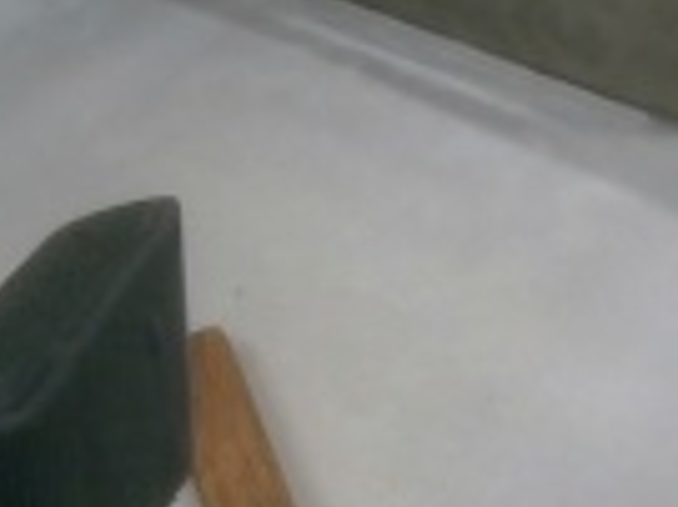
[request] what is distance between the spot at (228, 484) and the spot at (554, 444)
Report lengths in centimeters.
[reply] 6.1 centimeters or so.
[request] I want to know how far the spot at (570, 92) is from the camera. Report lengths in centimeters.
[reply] Looks like 27.7 centimeters.
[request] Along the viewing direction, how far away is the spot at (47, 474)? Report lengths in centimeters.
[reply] Roughly 7.0 centimeters.
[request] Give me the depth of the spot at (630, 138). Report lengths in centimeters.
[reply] The camera is 26.1 centimeters from the spot at (630, 138).
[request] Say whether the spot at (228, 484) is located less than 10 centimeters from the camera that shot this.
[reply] no
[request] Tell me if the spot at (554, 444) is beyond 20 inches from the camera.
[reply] no
